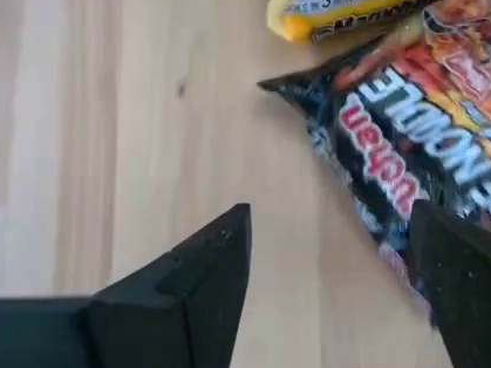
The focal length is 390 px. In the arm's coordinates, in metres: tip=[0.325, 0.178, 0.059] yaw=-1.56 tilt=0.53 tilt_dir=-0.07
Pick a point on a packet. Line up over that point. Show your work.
Packet: at (481, 116)
Going straight down, the gripper lands at: (308, 228)
Error right in the image ≈ 0.064 m
Error up in the image ≈ 0.043 m
Image right, in the arm's axes = (cos(yaw), sin(yaw)) = (cos(-1.56), sin(-1.56)) = (0.011, -1.000)
Image up, in the arm's axes = (-sin(yaw), cos(yaw)) = (1.000, 0.011)
Move = error right × image right + error up × image up = 0.064 × (0.011, -1.000) + 0.043 × (1.000, 0.011) = (0.044, -0.064) m
Target = tip + move = (0.325, 0.178) + (0.044, -0.064) = (0.369, 0.114) m
Length of the move = √(0.044² + (-0.064)²) = 0.078 m
Lined up to begin with (within 0.02 m)? 0.078 ≥ 0.02, so no
